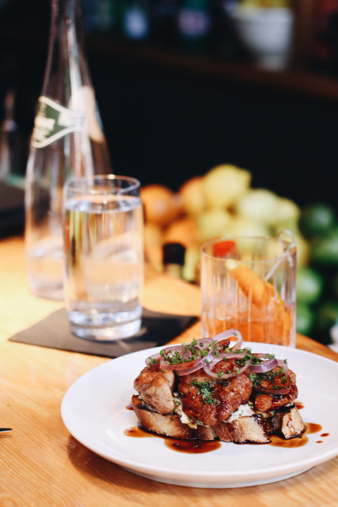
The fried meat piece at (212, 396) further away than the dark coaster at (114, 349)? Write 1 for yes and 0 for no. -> 0
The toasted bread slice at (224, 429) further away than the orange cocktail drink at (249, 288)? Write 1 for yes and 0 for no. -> 0
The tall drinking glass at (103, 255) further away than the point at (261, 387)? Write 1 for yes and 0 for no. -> 1
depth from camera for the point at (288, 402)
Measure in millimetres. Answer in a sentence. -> The distance between the lens and the point at (288, 402) is 742 millimetres.
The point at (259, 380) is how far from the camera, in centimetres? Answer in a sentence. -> The point at (259, 380) appears at a camera distance of 75.2 centimetres.
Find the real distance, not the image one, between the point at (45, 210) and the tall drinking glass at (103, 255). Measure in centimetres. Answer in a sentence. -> The direct distance between the point at (45, 210) and the tall drinking glass at (103, 255) works out to 13.8 centimetres.
